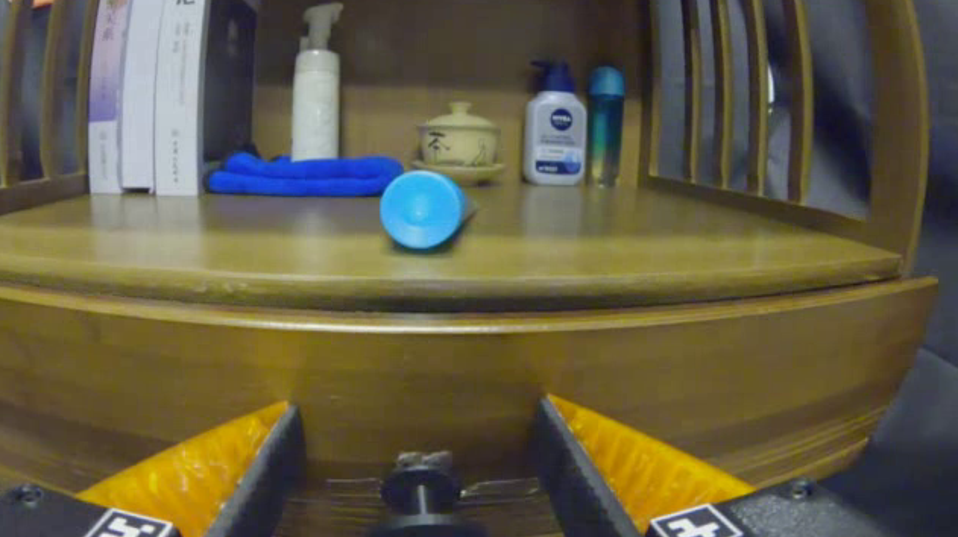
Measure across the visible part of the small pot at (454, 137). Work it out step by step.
Actual span ≈ 6.8 cm
Edges: (419, 134), (498, 134)
Span in pixels = 498 − 419 = 79 px
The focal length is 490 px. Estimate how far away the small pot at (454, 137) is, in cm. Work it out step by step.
Distance from the camera = focal length × actual span / span in pixels = 490 × 6.8 / 79 = 42.2 cm
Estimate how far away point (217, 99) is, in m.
0.359
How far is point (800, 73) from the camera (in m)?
0.238
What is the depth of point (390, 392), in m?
0.130
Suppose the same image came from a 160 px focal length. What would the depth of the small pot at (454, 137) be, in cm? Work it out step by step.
Distance from the camera = focal length × actual span / span in pixels = 160 × 6.8 / 79 = 13.8 cm
